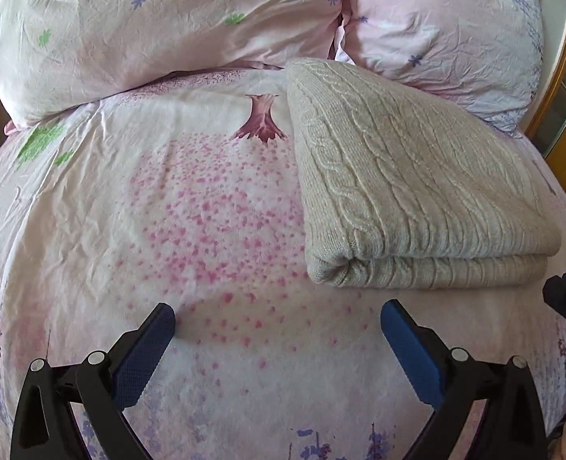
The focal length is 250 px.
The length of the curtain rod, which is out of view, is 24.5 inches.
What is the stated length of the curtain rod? The stated length of the curtain rod is 24.5 inches.
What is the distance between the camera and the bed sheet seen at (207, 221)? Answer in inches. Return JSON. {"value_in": 5.5}
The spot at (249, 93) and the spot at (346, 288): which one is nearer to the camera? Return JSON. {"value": "spot at (346, 288)"}
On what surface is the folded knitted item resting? It is resting on a bed covered with a patterned sheet.
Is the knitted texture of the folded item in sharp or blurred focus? In fairly sharp focus
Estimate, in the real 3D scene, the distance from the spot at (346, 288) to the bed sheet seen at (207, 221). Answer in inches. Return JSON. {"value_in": 3.4}
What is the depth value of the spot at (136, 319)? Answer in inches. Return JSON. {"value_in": 4.1}
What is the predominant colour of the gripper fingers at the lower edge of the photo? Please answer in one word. Black
